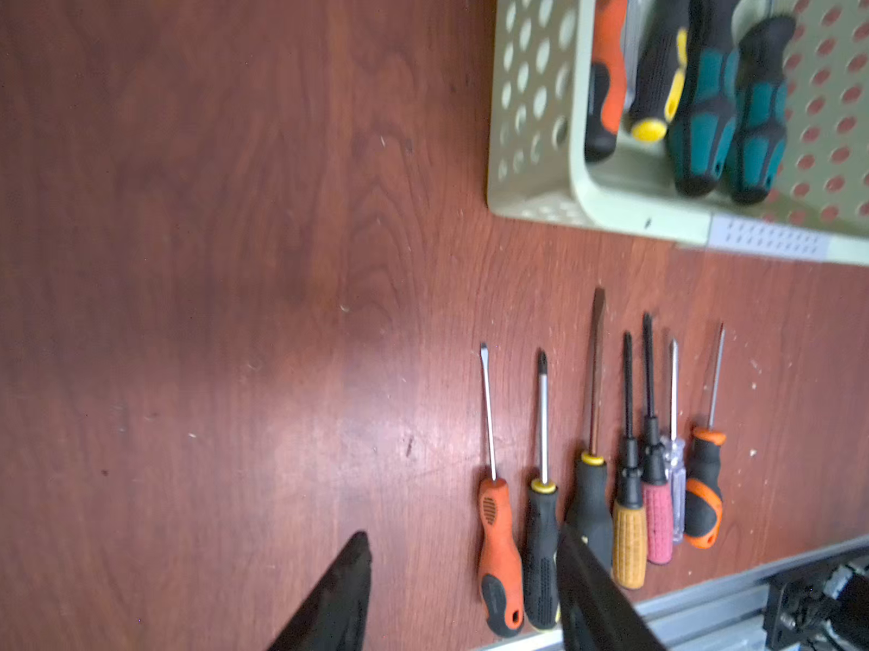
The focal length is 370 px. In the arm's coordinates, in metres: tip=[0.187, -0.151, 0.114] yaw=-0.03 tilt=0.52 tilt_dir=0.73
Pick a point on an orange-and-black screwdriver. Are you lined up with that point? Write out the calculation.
Orange-and-black screwdriver: pixel (704, 503)
Spot straight below the gripper: (393, 410)
Offset right in the image ≈ 0.215 m
Offset up in the image ≈ -0.086 m
Image right, in the arm's axes = (cos(yaw), sin(yaw)) = (cos(-0.03), sin(-0.03)) = (1.000, -0.030)
Image up, in the arm's axes = (-sin(yaw), cos(yaw)) = (0.030, 1.000)
Move = offset right · image right + offset up · image up = 0.215 · (1.000, -0.030) + (-0.086) · (0.030, 1.000) = (0.212, -0.092) m
New position = tip + move = (0.187, -0.151) + (0.212, -0.092) = (0.399, -0.243) m
Distance to move = √(0.212² + (-0.092)²) = 0.231 m
Lined up (within 0.02 m)? 0.231 ≥ 0.02, so no
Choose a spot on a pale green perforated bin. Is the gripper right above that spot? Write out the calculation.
Pale green perforated bin: pixel (863, 52)
Spot straight below the gripper: (393, 410)
Offset right in the image ≈ 0.249 m
Offset up in the image ≈ 0.179 m
Image right, in the arm's axes = (cos(yaw), sin(yaw)) = (cos(-0.03), sin(-0.03)) = (1.000, -0.030)
Image up, in the arm's axes = (-sin(yaw), cos(yaw)) = (0.030, 1.000)
Move = offset right · image right + offset up · image up = 0.249 · (1.000, -0.030) + 0.179 · (0.030, 1.000) = (0.254, 0.172) m
New position = tip + move = (0.187, -0.151) + (0.254, 0.172) = (0.441, 0.021) m
Distance to move = √(0.254² + 0.172²) = 0.307 m
Lined up (within 0.02 m)? 0.307 ≥ 0.02, so no
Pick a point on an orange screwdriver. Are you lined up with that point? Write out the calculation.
Orange screwdriver: pixel (498, 561)
Spot straight below the gripper: (393, 410)
Offset right in the image ≈ 0.053 m
Offset up in the image ≈ -0.083 m
Image right, in the arm's axes = (cos(yaw), sin(yaw)) = (cos(-0.03), sin(-0.03)) = (1.000, -0.030)
Image up, in the arm's axes = (-sin(yaw), cos(yaw)) = (0.030, 1.000)
Move = offset right · image right + offset up · image up = 0.053 · (1.000, -0.030) + (-0.083) · (0.030, 1.000) = (0.051, -0.085) m
New position = tip + move = (0.187, -0.151) + (0.051, -0.085) = (0.238, -0.236) m
Distance to move = √(0.051² + (-0.085)²) = 0.099 m
Lined up (within 0.02 m)? 0.099 ≥ 0.02, so no
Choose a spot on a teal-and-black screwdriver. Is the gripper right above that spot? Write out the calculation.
Teal-and-black screwdriver: pixel (700, 132)
Spot straight below the gripper: (393, 410)
Offset right in the image ≈ 0.168 m
Offset up in the image ≈ 0.140 m
Image right, in the arm's axes = (cos(yaw), sin(yaw)) = (cos(-0.03), sin(-0.03)) = (1.000, -0.030)
Image up, in the arm's axes = (-sin(yaw), cos(yaw)) = (0.030, 1.000)
Move = offset right · image right + offset up · image up = 0.168 · (1.000, -0.030) + 0.140 · (0.030, 1.000) = (0.172, 0.135) m
New position = tip + move = (0.187, -0.151) + (0.172, 0.135) = (0.359, -0.016) m
Distance to move = √(0.172² + 0.135²) = 0.219 m
Lined up (within 0.02 m)? 0.219 ≥ 0.02, so no
